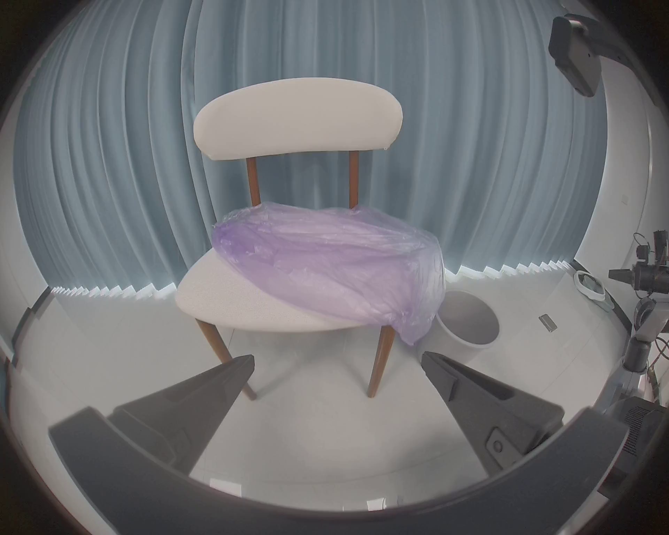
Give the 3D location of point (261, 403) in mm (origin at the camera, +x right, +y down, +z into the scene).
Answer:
(-224, 419, 453)

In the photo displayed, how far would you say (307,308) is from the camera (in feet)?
0.705

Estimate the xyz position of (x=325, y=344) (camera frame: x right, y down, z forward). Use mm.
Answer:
(-31, 292, 655)

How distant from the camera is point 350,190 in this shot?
531 millimetres

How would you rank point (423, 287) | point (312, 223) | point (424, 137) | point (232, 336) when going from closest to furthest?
point (423, 287)
point (312, 223)
point (424, 137)
point (232, 336)

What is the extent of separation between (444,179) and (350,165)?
46.6 cm

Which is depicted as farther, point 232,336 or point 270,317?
point 232,336

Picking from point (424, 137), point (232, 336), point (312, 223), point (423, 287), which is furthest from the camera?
point (232, 336)

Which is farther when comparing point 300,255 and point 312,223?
point 312,223

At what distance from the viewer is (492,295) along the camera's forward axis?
2.693 ft

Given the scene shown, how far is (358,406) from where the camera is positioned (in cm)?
45.7

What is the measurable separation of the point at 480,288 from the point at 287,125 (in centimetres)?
118.6

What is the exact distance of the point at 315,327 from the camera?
0.217 meters

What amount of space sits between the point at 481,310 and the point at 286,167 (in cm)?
84.6

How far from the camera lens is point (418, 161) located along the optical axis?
1.873 ft

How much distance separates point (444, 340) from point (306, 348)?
0.466 metres

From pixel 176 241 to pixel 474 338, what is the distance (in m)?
1.212

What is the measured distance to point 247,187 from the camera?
60.6 centimetres

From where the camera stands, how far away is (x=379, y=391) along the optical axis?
0.496 m

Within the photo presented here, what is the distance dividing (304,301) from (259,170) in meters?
0.547

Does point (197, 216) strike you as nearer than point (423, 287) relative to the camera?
No

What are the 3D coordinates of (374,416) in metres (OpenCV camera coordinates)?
(0.119, 0.432, 0.429)

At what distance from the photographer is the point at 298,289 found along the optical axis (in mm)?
214
